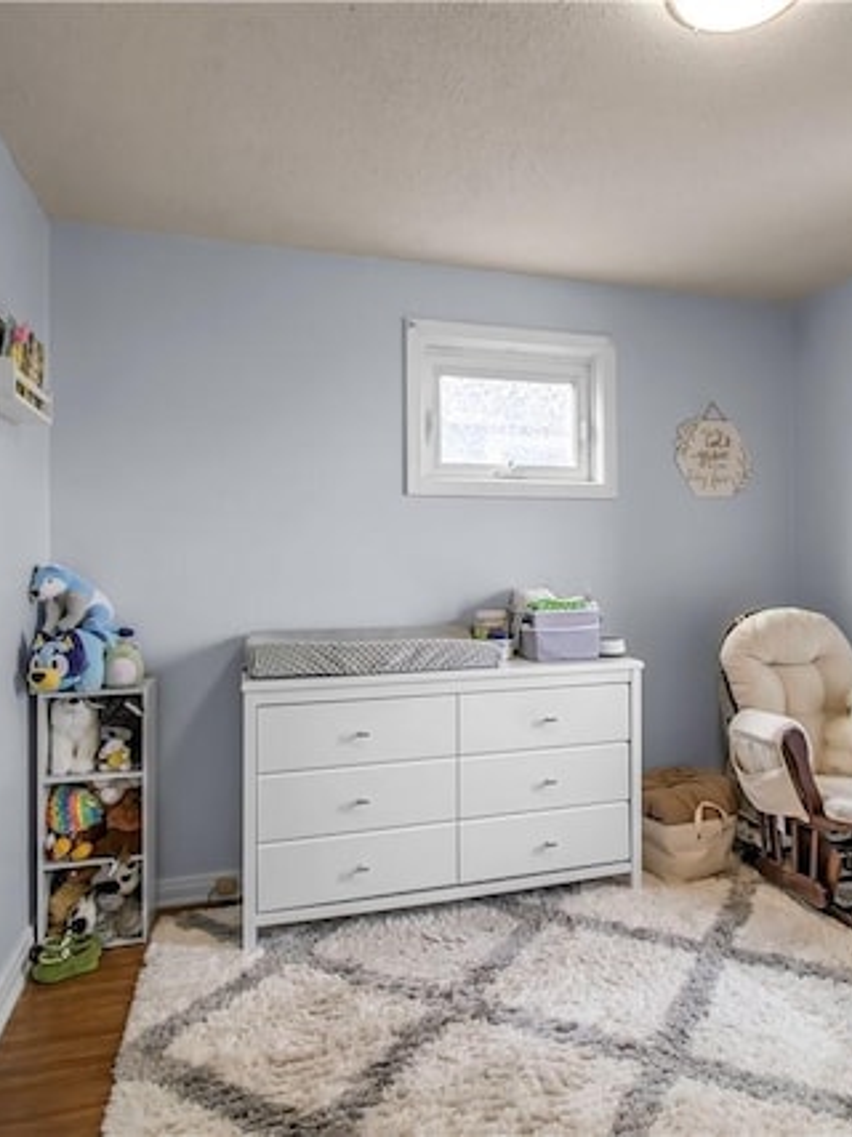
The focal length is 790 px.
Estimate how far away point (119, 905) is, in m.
2.484
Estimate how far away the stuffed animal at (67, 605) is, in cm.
244.5
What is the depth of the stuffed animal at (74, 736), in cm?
243.0
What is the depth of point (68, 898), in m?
2.412
